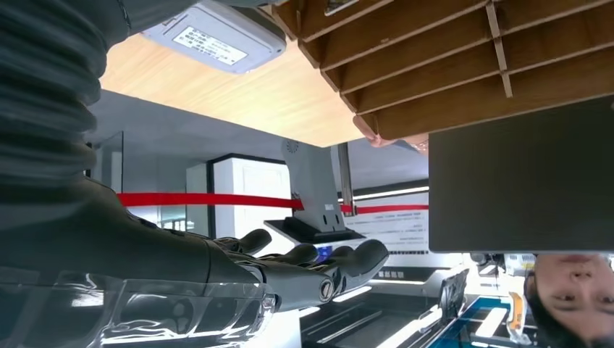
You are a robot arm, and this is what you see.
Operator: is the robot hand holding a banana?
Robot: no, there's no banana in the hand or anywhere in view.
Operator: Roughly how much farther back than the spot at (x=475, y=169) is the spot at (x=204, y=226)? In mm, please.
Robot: Around 3647mm.
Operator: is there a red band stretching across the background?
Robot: yes, there is
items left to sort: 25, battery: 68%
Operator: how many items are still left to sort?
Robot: there are 25 items left to sort.
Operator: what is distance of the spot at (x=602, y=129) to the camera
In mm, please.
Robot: Around 238mm.
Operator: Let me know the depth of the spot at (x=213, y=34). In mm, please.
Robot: Around 281mm.
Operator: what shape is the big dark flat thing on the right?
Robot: a rectangle
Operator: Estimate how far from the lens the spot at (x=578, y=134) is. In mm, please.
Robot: Around 246mm.
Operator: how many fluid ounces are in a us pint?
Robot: there are 16 us fluid ounces in a us pint.
